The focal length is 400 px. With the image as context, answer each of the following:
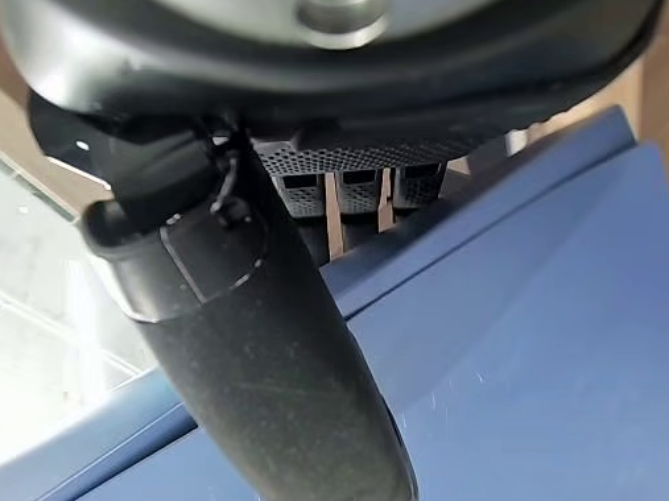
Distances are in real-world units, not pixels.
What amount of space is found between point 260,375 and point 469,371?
0.078 metres

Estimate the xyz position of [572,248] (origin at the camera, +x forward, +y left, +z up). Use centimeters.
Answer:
(11.7, -6.6, 0.0)

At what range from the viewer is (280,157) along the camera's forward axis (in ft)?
0.239

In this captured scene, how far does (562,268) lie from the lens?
0.118 meters

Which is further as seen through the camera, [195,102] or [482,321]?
[482,321]

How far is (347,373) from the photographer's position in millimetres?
66

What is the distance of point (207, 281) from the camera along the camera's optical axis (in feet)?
0.184

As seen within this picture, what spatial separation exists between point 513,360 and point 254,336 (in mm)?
93

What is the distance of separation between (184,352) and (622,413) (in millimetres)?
153

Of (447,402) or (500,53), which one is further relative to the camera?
(447,402)

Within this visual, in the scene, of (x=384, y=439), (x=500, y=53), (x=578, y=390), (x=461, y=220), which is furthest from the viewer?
(x=578, y=390)

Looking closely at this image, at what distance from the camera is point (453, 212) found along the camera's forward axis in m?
0.108

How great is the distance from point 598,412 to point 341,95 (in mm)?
144

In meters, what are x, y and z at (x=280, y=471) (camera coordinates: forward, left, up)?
(0.069, 0.010, -0.040)

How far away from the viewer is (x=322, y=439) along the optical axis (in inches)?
2.66

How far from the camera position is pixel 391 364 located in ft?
0.361

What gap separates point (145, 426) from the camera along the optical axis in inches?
3.94

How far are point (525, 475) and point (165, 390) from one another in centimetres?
12.5

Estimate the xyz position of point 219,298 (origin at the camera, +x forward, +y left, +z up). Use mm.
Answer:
(57, 17, -7)

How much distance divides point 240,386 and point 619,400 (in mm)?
139

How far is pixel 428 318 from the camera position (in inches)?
4.35

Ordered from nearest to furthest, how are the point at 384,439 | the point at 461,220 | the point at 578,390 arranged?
the point at 384,439
the point at 461,220
the point at 578,390

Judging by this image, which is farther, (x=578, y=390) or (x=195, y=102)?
(x=578, y=390)
